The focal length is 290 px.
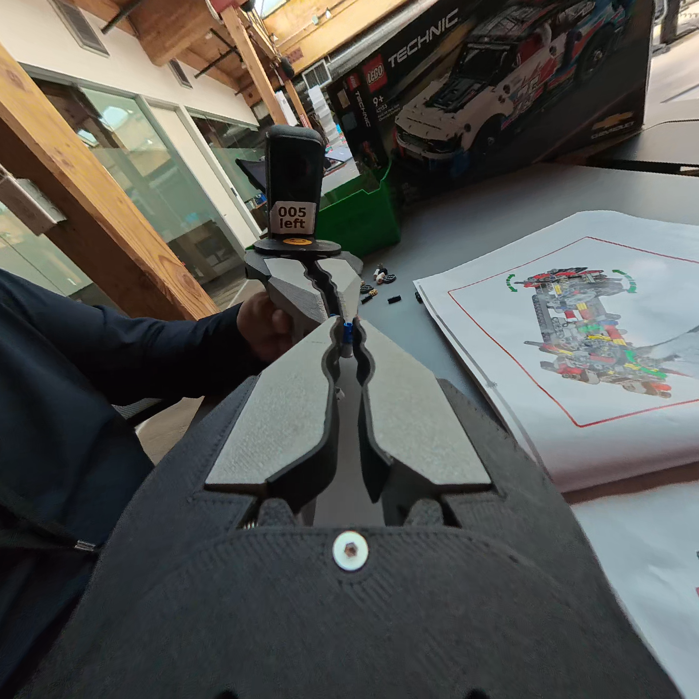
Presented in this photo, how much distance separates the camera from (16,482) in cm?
24.2

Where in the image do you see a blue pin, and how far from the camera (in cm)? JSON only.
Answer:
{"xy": [347, 332], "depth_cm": 13.6}

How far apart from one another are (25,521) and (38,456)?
0.054 m

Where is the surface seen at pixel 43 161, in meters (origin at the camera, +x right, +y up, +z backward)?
(-0.732, 0.451, -0.702)

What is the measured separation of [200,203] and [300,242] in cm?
481.8

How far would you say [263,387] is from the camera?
91 millimetres

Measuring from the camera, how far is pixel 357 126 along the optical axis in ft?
1.921

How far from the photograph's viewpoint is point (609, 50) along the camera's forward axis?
384 mm

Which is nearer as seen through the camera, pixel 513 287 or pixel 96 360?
pixel 513 287

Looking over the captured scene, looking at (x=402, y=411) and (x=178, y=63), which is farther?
(x=178, y=63)

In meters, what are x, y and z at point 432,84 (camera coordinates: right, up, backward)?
(0.140, 0.447, -0.494)

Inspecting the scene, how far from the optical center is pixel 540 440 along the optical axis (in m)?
0.139

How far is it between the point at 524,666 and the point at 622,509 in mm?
127

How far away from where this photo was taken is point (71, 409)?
0.300 metres

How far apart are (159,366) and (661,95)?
4.109 m

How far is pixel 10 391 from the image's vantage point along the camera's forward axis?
267 millimetres

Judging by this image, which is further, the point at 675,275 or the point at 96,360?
the point at 96,360

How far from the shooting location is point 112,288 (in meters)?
0.882
